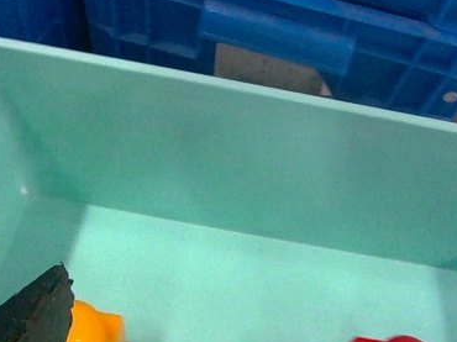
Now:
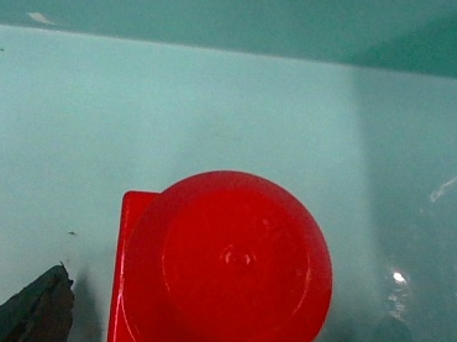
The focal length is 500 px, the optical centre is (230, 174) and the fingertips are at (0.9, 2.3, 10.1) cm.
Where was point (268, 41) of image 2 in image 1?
[391, 251]
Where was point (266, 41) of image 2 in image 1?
[389, 251]
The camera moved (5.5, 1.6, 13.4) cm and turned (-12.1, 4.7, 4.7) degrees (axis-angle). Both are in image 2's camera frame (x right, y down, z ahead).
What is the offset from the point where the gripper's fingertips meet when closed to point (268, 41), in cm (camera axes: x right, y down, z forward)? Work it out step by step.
In image 1: (391, 251)
Lens distortion: small
With the camera's turn undone = (391, 251) rotated by (12.1, -4.7, -4.7) degrees = (347, 133)
Shift in y = 133 - 41 = 92 px
Pixels from centre = 133 - 174 = -41 px
Depth = (focal length * move down - pixels from centre * move ahead) / shift = (500 * 1.6 - (-41) * 13.4) / 92 = (800 - (-549.4)) / 92 = 1349.4 / 92 = 14.7 cm
Right of the camera = (x - centre x) * depth / focal length = (268 - 230) * 14.7 / 500 = 1.1 cm
Down from the camera = (y - centre y) * depth / focal length = (41 - 174) * 14.7 / 500 = -3.9 cm
From the fingertips = (right, down, depth) - fingertips = (1.1, -3.9, 14.7) - (0.9, 2.3, 10.1) = (0.2, -6.2, 4.6) cm
Between the fingers? no
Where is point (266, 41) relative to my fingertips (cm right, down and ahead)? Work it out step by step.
In image 1: (389, 251)
Lens distortion: small
With the camera's turn undone = (389, 251) rotated by (12.1, -4.7, -4.7) degrees = (345, 133)
Shift in y = 133 - 41 = 92 px
Pixels from centre = 133 - 174 = -41 px
Depth = (focal length * move down - pixels from centre * move ahead) / shift = (500 * 1.6 - (-41) * 13.4) / 92 = (800 - (-549.4)) / 92 = 1349.4 / 92 = 14.7 cm
Right of the camera = (x - centre x) * depth / focal length = (266 - 230) * 14.7 / 500 = 1.1 cm
Down from the camera = (y - centre y) * depth / focal length = (41 - 174) * 14.7 / 500 = -3.9 cm
From the fingertips = (right, down, depth) - fingertips = (1.1, -3.9, 14.7) - (0.9, 2.3, 10.1) = (0.2, -6.2, 4.6) cm
Between the fingers? no
